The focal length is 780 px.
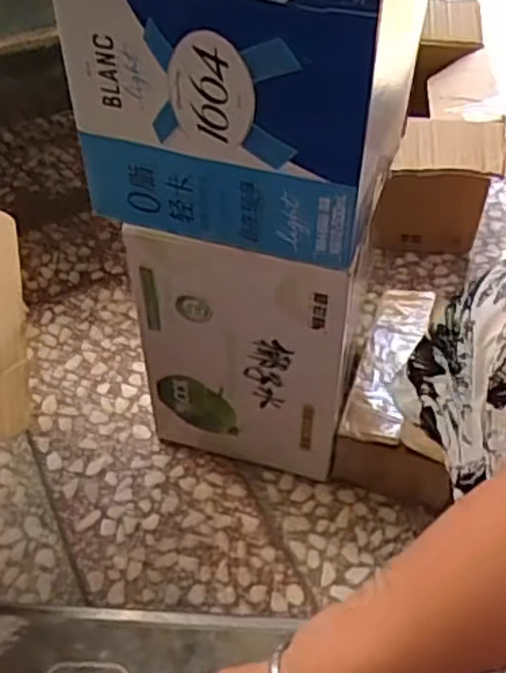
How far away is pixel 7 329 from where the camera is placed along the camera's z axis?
60.4cm

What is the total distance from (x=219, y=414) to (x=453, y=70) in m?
0.522

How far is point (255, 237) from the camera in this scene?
56.4cm

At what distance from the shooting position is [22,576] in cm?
75.6

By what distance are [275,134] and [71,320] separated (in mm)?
515

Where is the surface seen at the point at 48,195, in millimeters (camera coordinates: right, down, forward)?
(-285, -197, 1084)

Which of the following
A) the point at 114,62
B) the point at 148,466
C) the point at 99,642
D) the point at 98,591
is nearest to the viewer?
the point at 114,62

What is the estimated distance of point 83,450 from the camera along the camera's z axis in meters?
0.831

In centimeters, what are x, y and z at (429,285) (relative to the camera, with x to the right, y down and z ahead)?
(22.2, -6.4, 97.4)

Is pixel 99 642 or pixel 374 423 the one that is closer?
pixel 99 642

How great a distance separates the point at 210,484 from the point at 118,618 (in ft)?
0.633

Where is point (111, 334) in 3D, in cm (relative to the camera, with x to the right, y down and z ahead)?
(-16.5, -0.4, 92.5)

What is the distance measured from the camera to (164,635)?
62.5 centimetres

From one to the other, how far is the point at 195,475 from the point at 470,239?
46.3 cm

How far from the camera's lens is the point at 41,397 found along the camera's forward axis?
2.867 feet

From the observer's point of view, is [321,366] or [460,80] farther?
[460,80]

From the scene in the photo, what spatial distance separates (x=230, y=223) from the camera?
560mm

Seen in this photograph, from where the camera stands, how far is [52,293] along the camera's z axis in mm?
967

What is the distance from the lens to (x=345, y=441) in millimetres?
762

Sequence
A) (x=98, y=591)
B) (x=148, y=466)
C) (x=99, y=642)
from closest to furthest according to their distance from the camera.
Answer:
1. (x=99, y=642)
2. (x=98, y=591)
3. (x=148, y=466)

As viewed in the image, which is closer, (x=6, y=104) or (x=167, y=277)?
(x=167, y=277)

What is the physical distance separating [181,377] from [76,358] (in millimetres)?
215

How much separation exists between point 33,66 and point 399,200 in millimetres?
424
